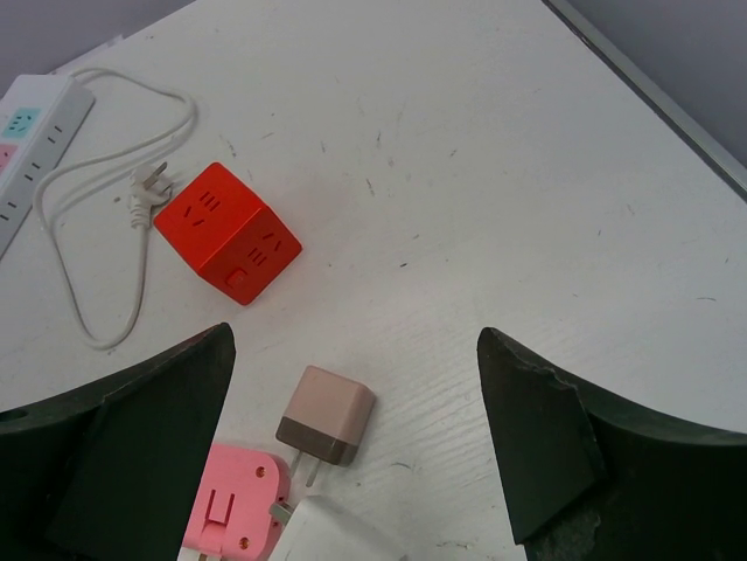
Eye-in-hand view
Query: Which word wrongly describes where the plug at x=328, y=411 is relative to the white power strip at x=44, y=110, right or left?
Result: Left
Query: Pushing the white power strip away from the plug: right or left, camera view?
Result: Left
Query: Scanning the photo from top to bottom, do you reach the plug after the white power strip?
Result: Yes
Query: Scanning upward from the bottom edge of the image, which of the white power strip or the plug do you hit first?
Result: The plug
